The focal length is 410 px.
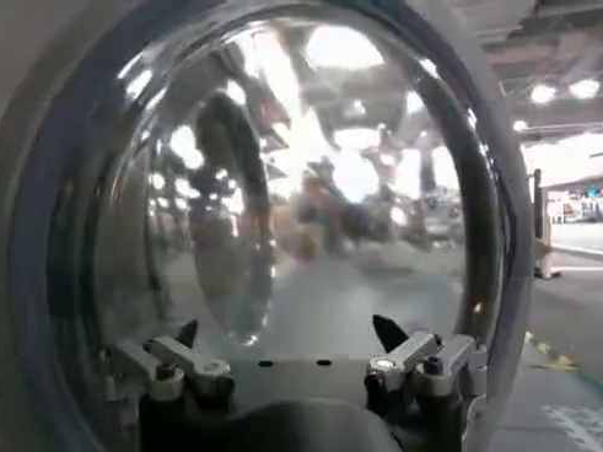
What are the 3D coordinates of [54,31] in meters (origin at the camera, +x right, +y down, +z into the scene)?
(-0.137, -0.108, 0.214)

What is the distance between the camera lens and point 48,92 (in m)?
0.21

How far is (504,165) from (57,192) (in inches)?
14.06

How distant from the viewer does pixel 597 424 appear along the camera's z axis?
1.15m

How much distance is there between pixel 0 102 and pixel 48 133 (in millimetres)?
30

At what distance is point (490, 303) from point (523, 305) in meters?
0.04

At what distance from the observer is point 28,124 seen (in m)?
0.21

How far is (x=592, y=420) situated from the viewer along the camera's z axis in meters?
1.17

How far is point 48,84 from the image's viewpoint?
209mm

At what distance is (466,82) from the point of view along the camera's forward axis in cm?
35.2

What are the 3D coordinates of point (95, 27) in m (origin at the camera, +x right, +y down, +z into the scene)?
(-0.115, -0.111, 0.218)

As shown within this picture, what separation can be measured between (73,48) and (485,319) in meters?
0.38

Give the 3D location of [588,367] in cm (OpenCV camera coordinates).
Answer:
(107.2, 53.2, 158.6)

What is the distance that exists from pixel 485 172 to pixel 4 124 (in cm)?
36.1

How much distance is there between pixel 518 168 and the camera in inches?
15.14

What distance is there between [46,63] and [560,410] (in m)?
1.49

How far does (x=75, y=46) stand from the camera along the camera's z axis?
8.41 inches

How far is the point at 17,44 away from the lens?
0.686 ft
